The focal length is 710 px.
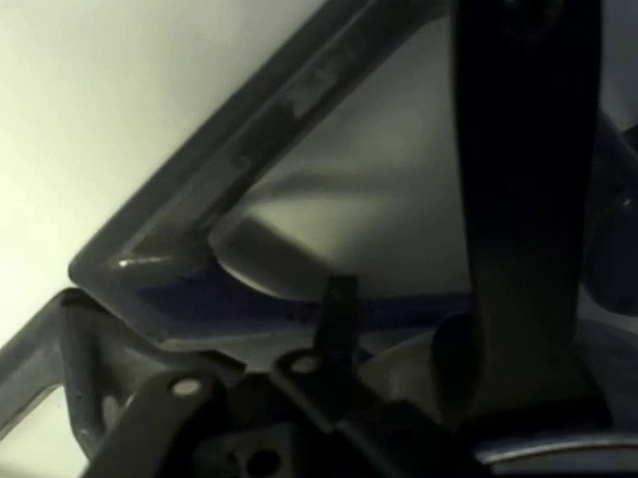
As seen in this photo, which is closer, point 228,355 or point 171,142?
point 171,142

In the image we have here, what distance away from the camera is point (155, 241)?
6.67 inches

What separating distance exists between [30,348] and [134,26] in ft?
0.29

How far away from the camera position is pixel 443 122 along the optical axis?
0.19 meters

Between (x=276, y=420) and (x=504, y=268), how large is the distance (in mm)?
47

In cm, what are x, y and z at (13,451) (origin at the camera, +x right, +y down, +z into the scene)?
(-10.1, 7.0, 24.8)

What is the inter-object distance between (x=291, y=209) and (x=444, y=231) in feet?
0.16

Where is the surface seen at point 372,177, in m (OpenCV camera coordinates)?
(0.015, -0.017, 0.196)

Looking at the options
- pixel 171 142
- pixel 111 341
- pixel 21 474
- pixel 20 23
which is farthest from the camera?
pixel 21 474

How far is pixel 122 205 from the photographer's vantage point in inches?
6.69

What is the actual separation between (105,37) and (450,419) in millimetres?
101

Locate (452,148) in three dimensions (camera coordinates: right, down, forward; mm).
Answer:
(37, -25, 194)

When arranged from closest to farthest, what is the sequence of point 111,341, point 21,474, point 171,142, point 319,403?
point 319,403
point 171,142
point 111,341
point 21,474

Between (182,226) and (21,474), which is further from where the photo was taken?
(21,474)

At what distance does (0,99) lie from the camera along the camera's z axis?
0.491ft

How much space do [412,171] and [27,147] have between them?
9.6cm

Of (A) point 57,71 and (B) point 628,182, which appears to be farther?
(B) point 628,182

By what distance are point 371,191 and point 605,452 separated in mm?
98

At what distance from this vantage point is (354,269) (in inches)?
8.54

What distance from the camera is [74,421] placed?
17.8cm

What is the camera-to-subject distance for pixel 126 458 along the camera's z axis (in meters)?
0.10

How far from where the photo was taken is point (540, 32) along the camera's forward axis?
109mm

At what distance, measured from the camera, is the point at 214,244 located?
188 millimetres
